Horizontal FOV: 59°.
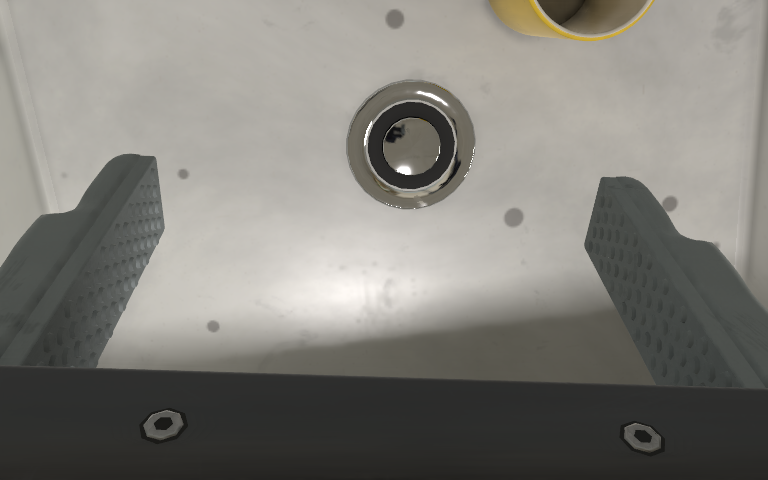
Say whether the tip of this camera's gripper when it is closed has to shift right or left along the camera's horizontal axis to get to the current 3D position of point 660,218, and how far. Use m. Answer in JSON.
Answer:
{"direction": "right", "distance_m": 0.060}

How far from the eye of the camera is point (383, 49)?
453 millimetres

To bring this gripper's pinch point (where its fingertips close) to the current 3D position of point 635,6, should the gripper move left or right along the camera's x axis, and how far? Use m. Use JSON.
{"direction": "right", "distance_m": 0.141}

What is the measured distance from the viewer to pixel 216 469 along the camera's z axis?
65 mm

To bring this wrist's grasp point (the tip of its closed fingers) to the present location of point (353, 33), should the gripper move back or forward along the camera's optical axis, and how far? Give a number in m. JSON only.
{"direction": "forward", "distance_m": 0.284}

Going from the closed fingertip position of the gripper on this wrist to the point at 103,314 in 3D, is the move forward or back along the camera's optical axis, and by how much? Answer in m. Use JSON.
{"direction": "back", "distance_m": 0.039}

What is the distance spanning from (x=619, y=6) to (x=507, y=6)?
6.5 centimetres

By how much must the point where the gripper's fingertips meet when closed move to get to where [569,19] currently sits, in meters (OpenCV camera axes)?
(0.125, -0.138, 0.287)

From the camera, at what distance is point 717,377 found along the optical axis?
4.21 inches

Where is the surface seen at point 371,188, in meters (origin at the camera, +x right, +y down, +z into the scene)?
(-0.009, -0.037, 0.479)

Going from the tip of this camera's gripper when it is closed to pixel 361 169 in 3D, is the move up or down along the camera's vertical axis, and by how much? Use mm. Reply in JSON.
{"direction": "up", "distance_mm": 40}

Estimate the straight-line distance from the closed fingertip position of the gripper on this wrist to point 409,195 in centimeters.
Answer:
32.1

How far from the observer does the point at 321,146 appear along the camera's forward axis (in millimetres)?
468

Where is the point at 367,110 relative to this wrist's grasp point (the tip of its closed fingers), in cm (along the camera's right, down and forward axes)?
(-1.0, -8.0, 29.9)

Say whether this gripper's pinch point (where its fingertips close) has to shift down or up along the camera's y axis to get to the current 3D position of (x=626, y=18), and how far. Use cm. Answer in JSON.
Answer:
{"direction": "up", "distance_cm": 11.4}

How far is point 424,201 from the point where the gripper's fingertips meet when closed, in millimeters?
324

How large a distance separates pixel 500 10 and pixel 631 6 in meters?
0.083

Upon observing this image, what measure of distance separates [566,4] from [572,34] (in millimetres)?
95

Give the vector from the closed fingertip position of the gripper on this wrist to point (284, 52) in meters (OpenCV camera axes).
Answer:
(-0.065, -0.115, 0.283)

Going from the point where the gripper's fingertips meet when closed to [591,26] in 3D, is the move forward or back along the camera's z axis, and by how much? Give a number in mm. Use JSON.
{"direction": "forward", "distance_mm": 238}
